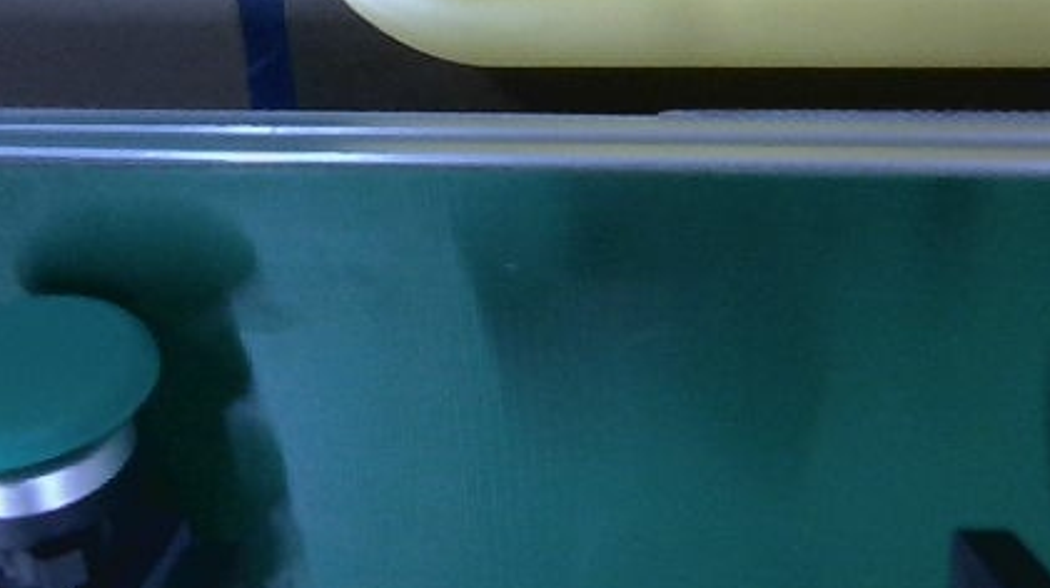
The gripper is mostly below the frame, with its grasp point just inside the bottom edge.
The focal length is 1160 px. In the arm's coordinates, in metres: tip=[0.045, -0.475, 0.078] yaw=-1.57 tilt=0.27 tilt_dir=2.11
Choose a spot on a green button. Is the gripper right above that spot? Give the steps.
Green button: at (18, 384)
Where the gripper would land: (602, 517)
Error right in the picture ~ -0.086 m
Error up in the picture ~ 0.020 m
Picture right, in the arm's axes = (cos(yaw), sin(yaw)) = (cos(-1.57), sin(-1.57)) = (0.001, -1.000)
Picture up, in the arm's axes = (-sin(yaw), cos(yaw)) = (1.000, 0.001)
Move = error right * picture right + error up * picture up = -0.086 * (0.001, -1.000) + 0.020 * (1.000, 0.001) = (0.020, 0.086) m
New position = tip + move = (0.045, -0.475) + (0.020, 0.086) = (0.065, -0.389) m
Length of the move = sqrt(0.020**2 + 0.086**2) = 0.088 m
Lined up (within 0.02 m)? 0.088 >= 0.02, so no
